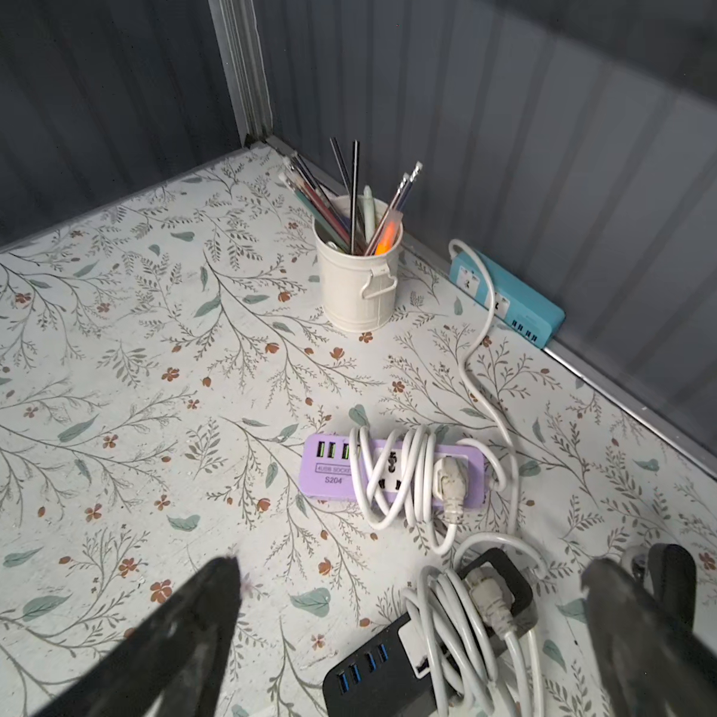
Q: Calculate the gripper-frame translation, excluding approach, that aligns the gripper with the black power strip.
A: 3.1 centimetres left, then 21.5 centimetres down
Q: Lateral offset direction of the plug at x=449, y=491 relative to the TCP: left or right?
A: right
Q: how far ahead of the gripper tips is the pen cup along its axis
A: around 33.4 centimetres
Q: does the tool need to go right to center on the pen cup
Reply YES or NO.
A: NO
